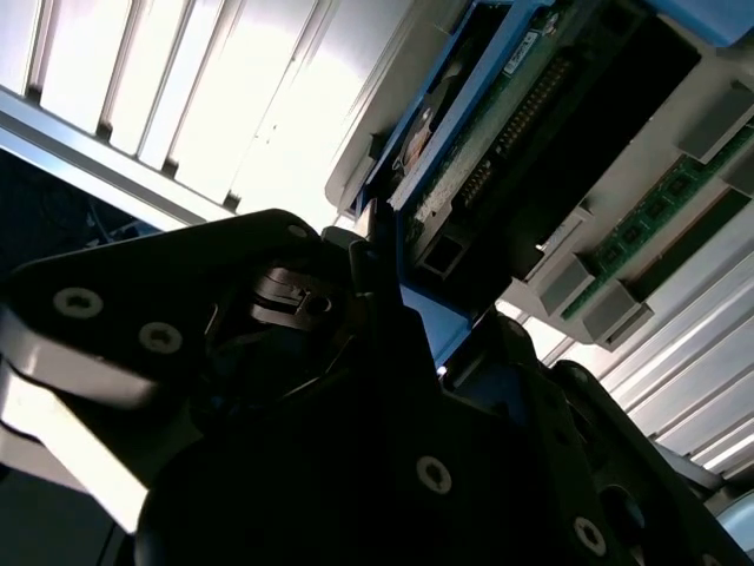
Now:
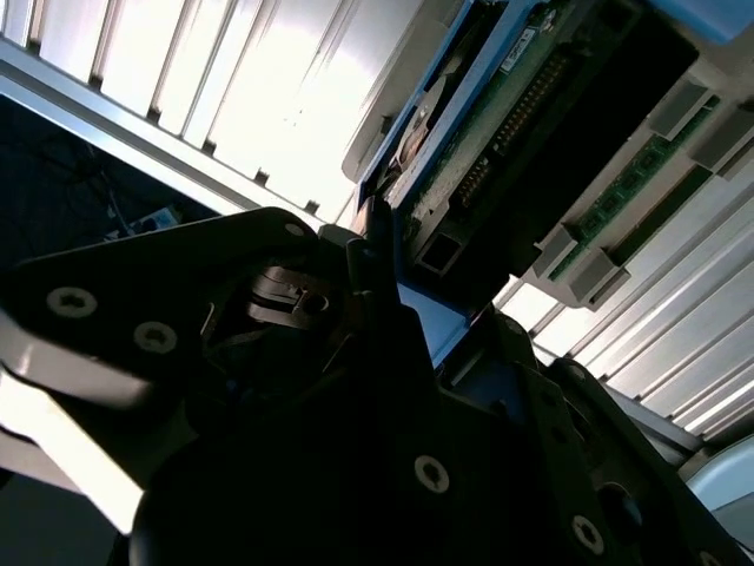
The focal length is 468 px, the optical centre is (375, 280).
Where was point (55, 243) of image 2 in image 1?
[31, 251]
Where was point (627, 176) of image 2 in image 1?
[652, 202]
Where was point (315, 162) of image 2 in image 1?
[293, 184]
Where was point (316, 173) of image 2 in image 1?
[298, 194]
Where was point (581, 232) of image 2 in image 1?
[598, 266]
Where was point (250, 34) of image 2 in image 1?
[214, 33]
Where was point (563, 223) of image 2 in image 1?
[577, 252]
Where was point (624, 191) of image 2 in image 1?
[650, 220]
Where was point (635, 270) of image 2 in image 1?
[657, 306]
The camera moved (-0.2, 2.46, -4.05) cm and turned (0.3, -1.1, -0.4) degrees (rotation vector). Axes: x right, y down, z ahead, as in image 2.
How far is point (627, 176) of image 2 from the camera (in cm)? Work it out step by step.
Match in image 1: (652, 202)
Lens distortion: small
With the camera's turn undone = (652, 202) rotated by (-0.3, 1.1, 0.4) degrees = (665, 206)
Disparity in x = 665 - 627 = 38 px
Pixels from centre = 665 - 375 = 290 px
Depth = (focal length · move right - pixels from centre · move ahead) / disparity = (468 · (-0.2) - 290 · (-4.05)) / 38 = (-93.6 - (-1174.5)) / 38 = 1080.9 / 38 = 28.4 cm
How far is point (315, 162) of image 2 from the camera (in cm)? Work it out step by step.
Match in image 1: (293, 184)
Lens distortion: small
With the camera's turn undone = (293, 184) rotated by (-0.3, 1.1, 0.4) degrees = (303, 186)
Disparity in y = 186 - 162 = 24 px
Pixels from centre = 186 - 280 = -94 px
Depth = (focal length · move down - pixels from centre · move ahead) / disparity = (468 · 2.46 - (-94) · (-4.05)) / 24 = (1151.28 - 380.7) / 24 = 770.58 / 24 = 32.1 cm
